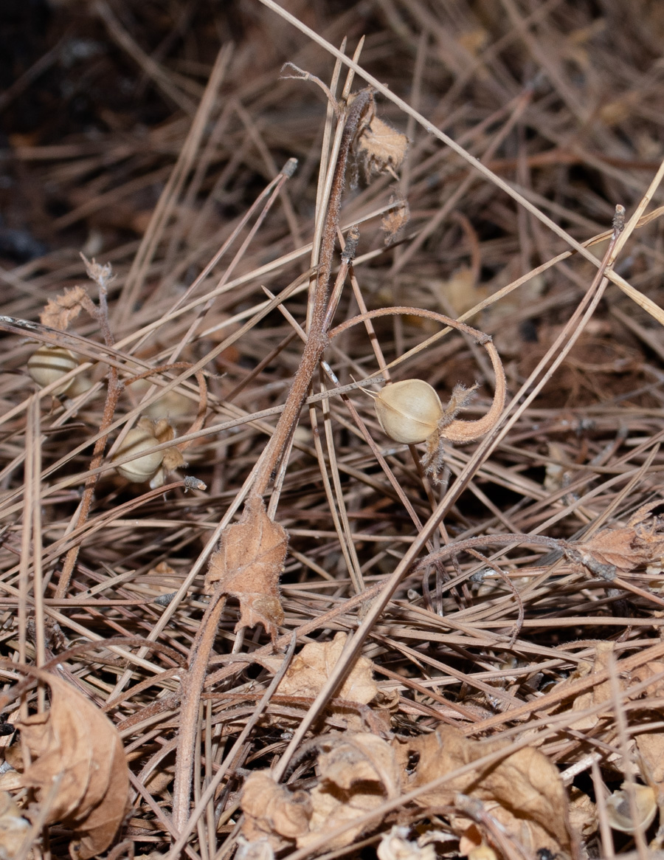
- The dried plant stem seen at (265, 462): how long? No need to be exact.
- About 8 cm
